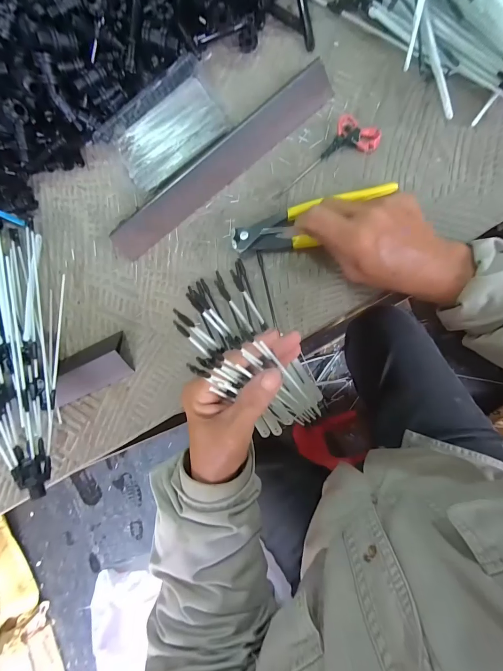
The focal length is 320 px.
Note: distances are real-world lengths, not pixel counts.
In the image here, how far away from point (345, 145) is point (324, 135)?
25 mm

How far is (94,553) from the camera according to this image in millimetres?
1226

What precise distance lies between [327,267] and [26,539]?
170.6cm

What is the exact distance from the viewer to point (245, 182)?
34.9 centimetres

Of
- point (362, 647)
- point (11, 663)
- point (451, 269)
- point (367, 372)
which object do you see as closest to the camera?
point (362, 647)

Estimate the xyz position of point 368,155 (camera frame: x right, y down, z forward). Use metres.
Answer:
(0.119, -0.183, 0.321)

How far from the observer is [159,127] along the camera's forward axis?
0.371m

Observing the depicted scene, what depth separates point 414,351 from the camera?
19.64 inches

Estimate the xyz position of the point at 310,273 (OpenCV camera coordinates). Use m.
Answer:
(0.060, -0.063, 0.321)

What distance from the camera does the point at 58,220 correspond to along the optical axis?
0.402m

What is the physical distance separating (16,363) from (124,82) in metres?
0.339

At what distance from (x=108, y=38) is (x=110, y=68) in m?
0.034

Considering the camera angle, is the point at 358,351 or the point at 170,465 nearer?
the point at 170,465

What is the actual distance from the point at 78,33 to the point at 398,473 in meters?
0.639

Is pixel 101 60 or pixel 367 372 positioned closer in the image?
pixel 101 60

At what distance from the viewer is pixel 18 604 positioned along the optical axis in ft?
3.897

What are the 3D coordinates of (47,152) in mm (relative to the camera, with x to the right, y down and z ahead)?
(-245, -220, 381)

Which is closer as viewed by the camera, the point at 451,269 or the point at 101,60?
the point at 451,269

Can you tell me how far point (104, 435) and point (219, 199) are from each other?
290mm

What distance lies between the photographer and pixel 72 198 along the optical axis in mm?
403

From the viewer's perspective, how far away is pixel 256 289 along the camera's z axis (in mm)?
329

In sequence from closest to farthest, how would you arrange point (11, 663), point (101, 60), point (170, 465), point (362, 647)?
point (362, 647), point (170, 465), point (101, 60), point (11, 663)

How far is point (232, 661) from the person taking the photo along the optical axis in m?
0.254
